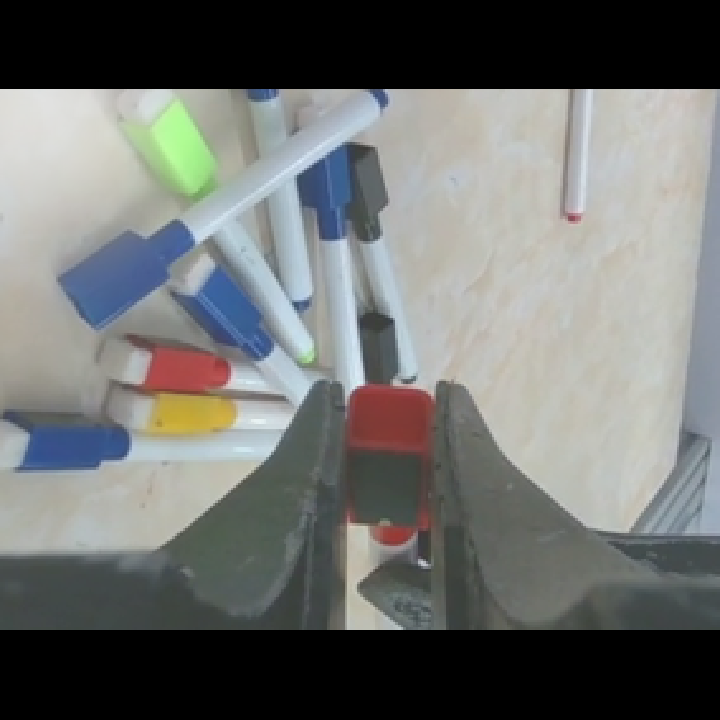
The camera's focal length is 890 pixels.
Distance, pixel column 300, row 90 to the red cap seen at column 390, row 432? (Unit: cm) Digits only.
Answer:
16.3
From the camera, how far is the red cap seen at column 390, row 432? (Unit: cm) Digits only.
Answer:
13.2
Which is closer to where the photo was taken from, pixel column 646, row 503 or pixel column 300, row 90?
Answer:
pixel column 300, row 90
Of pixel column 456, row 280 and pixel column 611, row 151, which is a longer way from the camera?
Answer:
pixel column 611, row 151
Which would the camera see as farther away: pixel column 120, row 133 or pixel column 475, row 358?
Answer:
pixel column 475, row 358
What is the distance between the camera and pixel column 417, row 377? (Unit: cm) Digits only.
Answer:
35.1
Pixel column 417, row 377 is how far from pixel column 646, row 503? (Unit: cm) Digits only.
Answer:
40.3
